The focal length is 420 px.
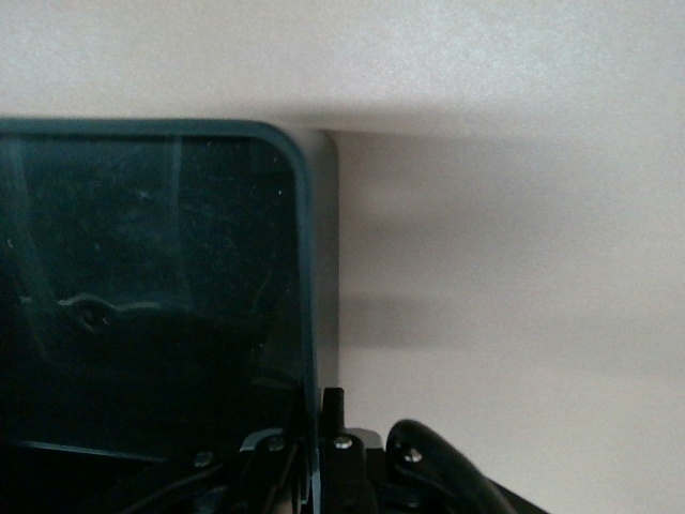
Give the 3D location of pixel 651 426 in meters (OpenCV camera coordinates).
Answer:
(0.172, 0.094, 0.230)

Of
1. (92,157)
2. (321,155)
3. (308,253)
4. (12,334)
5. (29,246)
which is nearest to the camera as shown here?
(308,253)

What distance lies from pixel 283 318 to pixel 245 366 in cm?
4.2

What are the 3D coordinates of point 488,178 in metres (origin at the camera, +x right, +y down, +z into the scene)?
(0.068, -0.038, 0.195)

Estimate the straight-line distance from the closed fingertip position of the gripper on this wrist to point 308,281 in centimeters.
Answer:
6.5

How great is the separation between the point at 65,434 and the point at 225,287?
16.5 centimetres

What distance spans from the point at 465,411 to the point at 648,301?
0.113m

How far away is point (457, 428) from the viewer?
9.76 inches

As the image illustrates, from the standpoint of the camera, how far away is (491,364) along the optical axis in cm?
23.0

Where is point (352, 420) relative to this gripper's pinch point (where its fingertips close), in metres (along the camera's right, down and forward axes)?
(0.015, 0.040, 0.092)

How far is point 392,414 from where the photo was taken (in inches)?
9.87

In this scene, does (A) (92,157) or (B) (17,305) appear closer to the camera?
(A) (92,157)

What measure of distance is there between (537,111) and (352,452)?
16.1 cm

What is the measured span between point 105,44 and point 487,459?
309 mm

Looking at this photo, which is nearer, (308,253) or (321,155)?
(308,253)

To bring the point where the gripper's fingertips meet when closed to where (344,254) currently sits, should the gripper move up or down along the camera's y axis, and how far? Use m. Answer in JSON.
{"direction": "up", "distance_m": 0.062}

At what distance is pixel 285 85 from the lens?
193mm

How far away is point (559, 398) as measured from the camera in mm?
232

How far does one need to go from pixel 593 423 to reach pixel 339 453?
0.193 meters

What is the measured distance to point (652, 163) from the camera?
7.23 inches

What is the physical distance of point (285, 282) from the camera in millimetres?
226

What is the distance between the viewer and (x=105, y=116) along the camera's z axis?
21.0cm

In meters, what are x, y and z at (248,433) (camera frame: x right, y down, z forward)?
(-0.061, 0.110, 0.260)

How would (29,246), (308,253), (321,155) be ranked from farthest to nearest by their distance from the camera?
(29,246)
(321,155)
(308,253)

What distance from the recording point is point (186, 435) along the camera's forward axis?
10.50 inches

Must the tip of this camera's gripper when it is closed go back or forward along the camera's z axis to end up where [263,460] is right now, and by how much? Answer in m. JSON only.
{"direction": "back", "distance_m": 0.055}

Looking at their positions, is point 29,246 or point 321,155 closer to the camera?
point 321,155
